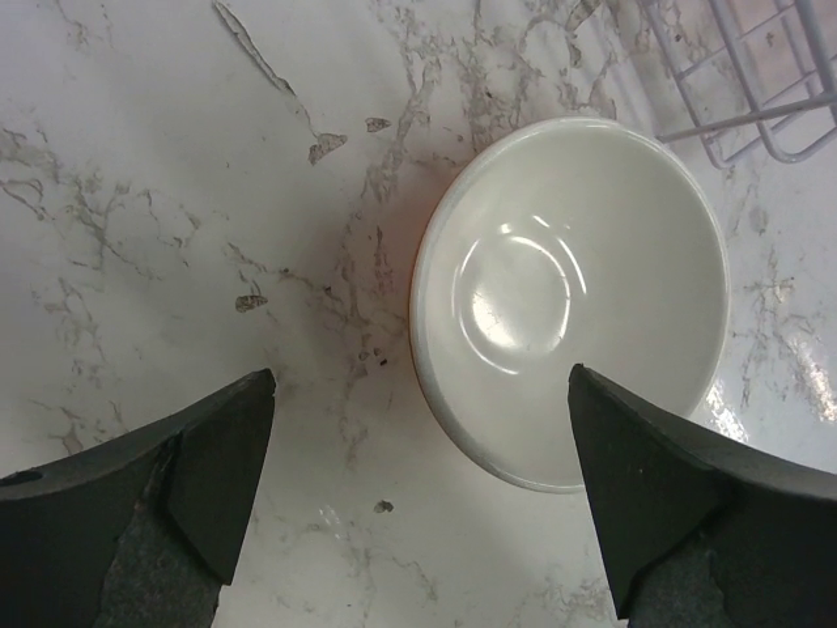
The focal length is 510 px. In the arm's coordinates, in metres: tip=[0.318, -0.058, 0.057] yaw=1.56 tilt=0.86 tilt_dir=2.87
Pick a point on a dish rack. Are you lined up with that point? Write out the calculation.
Dish rack: pixel (742, 51)
Where the gripper would land, going straight down: (420, 379)
Offset right in the image ~ 0.176 m
Offset up in the image ~ 0.137 m
Image right, in the arm's axes = (cos(yaw), sin(yaw)) = (cos(1.56), sin(1.56)) = (0.011, 1.000)
Image up, in the arm's axes = (-sin(yaw), cos(yaw)) = (-1.000, 0.011)
Move = offset right * image right + offset up * image up = 0.176 * (0.011, 1.000) + 0.137 * (-1.000, 0.011) = (-0.135, 0.178) m
Goal = tip + move = (0.318, -0.058) + (-0.135, 0.178) = (0.183, 0.120) m
Distance to move = sqrt((-0.135)**2 + 0.178**2) = 0.223 m
Lined up (within 0.02 m)? 0.223 >= 0.02, so no
